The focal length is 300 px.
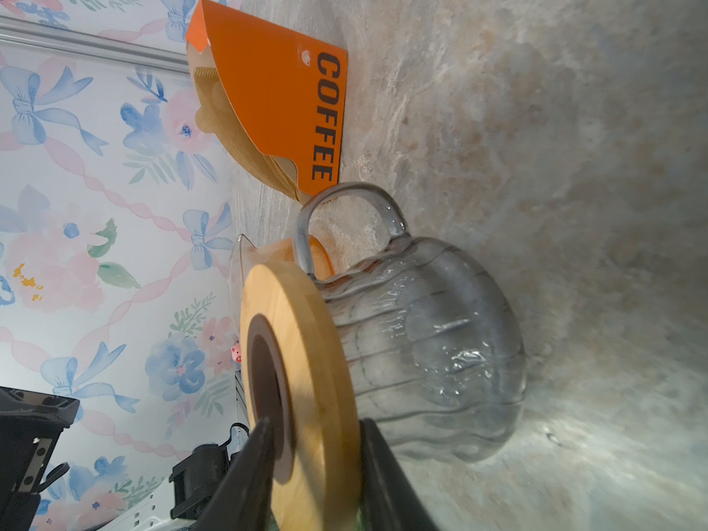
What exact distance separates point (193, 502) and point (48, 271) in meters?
0.52

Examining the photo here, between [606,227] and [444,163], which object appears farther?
[444,163]

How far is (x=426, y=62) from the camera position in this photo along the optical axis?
178mm

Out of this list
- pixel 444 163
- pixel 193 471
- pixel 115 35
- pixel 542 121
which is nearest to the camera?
pixel 542 121

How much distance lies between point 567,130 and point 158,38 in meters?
0.80

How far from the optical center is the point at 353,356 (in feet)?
0.36

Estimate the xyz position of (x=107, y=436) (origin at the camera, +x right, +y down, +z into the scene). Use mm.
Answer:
(-556, 364, 604)

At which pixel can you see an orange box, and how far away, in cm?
(280,92), 20.6 cm

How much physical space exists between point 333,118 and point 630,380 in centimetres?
22.6

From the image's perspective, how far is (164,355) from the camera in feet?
2.19

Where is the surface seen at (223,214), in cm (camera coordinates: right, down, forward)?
(-34.5, -12.5, 74.2)

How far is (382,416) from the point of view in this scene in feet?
0.38

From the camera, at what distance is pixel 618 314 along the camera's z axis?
118mm

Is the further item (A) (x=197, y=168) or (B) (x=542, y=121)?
(A) (x=197, y=168)

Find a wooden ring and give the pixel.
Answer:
(312, 331)

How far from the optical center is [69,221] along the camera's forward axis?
55.7 cm

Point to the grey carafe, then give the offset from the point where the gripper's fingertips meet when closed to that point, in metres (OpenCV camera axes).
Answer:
(427, 344), offset (0.042, -0.021, 0.029)

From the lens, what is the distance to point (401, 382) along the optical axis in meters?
0.12

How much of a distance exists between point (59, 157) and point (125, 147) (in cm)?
12.3

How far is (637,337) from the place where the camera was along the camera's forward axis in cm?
11.5
